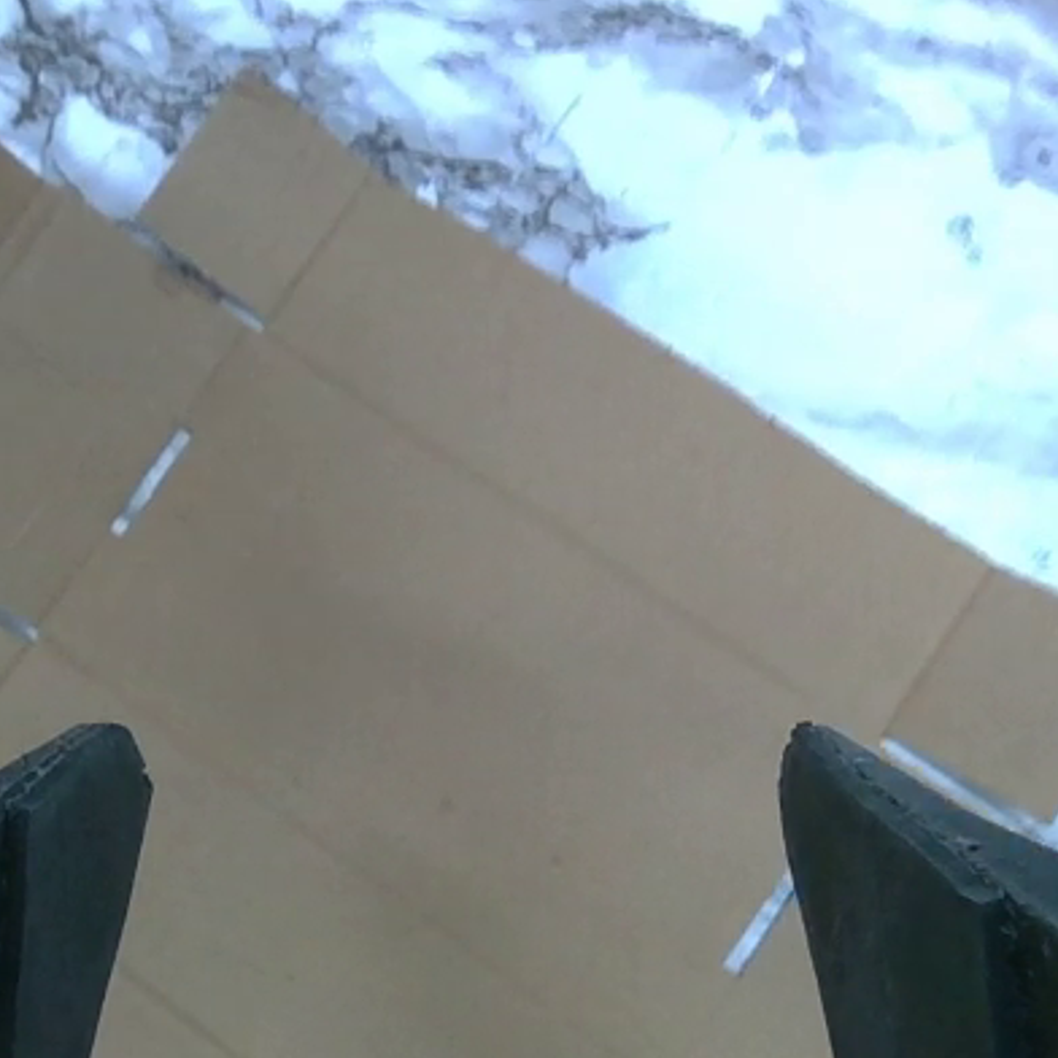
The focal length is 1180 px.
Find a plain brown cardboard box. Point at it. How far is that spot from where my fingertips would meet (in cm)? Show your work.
Where the fingertips would meet: pixel (456, 749), depth ~ 14.9 cm
Plain brown cardboard box: pixel (470, 614), depth ~ 27.2 cm
Forward = object depth - fingertip depth = 27.2 - 14.9 = 12.3 cm
Right of the fingertips ~ -0.1 cm
Down from the fingertips ~ -1.6 cm
Total distance = sqrt(forward**2 + right**2 + down**2) = sqrt(12.3**2 + (-0.1)**2 + (-1.6)**2) = 12.4 cm
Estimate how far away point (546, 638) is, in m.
0.270
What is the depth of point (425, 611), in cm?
27.3
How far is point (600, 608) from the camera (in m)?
0.270
